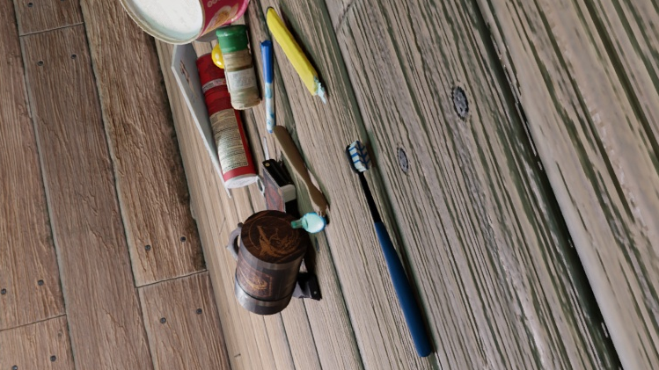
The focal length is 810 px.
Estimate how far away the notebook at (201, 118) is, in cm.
131.6
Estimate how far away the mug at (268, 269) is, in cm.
99.1
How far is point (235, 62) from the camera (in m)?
1.050
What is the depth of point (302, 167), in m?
0.882
